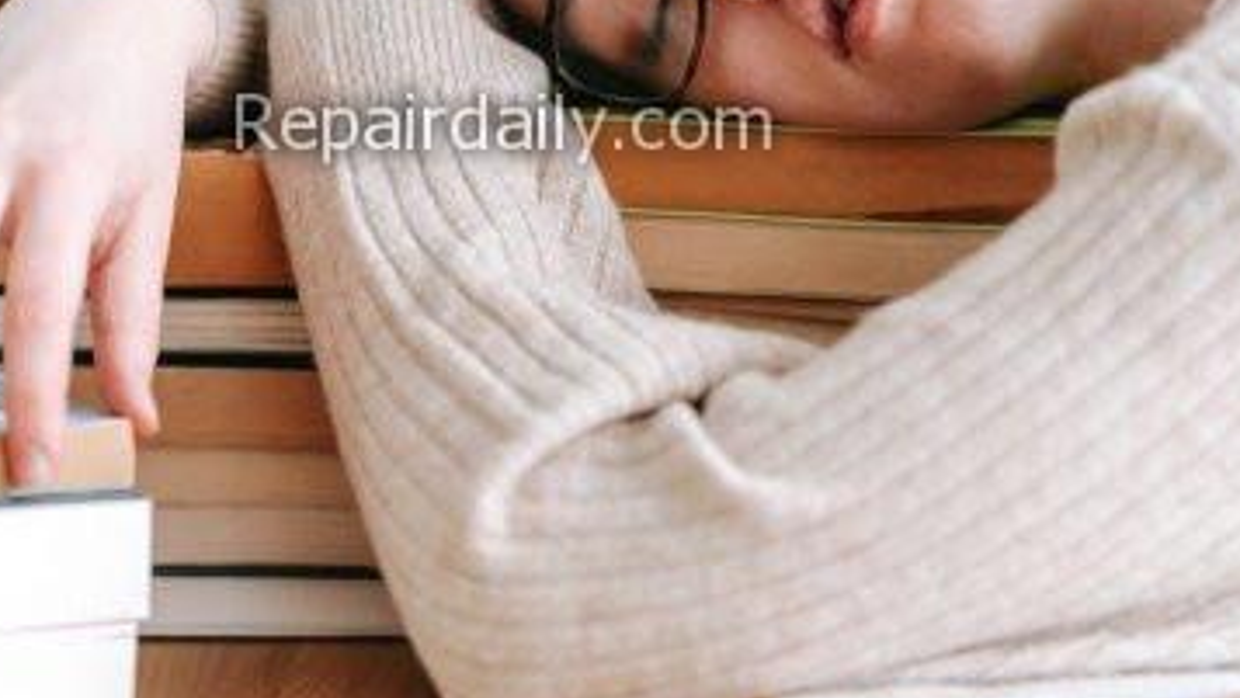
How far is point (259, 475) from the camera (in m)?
1.187
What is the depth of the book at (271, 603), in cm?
119.8
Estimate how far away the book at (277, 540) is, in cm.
119.4
